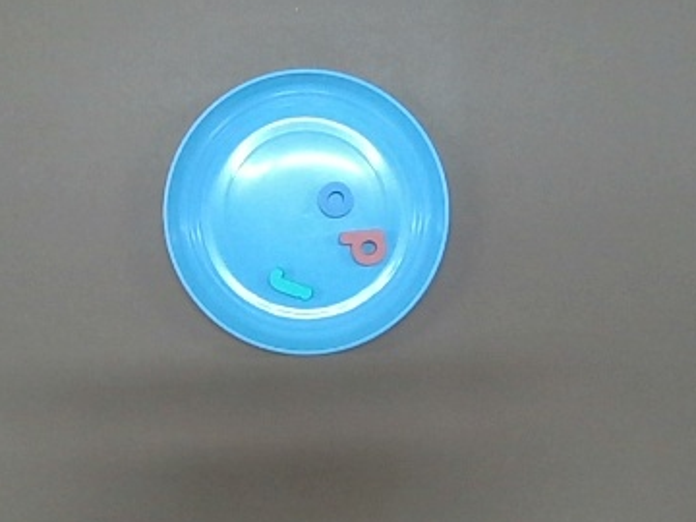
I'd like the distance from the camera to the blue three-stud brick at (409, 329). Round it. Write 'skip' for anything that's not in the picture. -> skip
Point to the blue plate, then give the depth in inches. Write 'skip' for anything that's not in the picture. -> (219, 155), 21 inches
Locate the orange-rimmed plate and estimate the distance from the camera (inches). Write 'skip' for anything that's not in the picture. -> skip
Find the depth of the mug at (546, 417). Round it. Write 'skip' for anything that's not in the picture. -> skip
